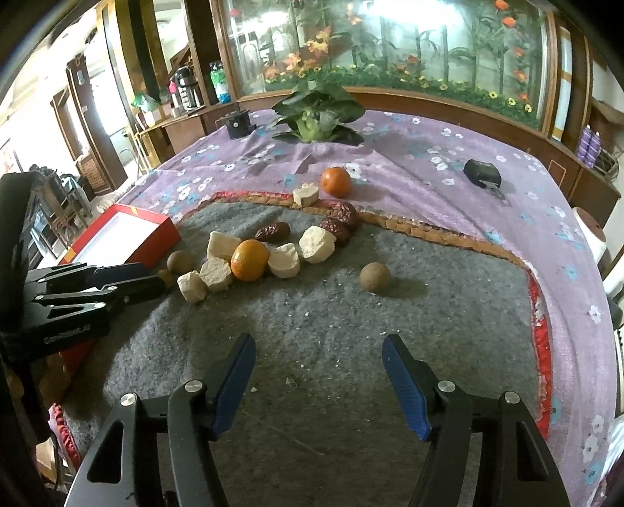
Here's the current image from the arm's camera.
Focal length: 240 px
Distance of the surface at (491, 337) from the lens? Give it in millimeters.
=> About 137 mm
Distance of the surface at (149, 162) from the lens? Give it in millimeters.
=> About 1623 mm
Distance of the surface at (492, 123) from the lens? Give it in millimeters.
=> About 739 mm
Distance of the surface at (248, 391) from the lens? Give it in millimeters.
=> About 138 mm
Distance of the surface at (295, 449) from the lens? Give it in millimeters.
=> About 113 mm
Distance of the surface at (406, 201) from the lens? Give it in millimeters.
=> About 241 mm
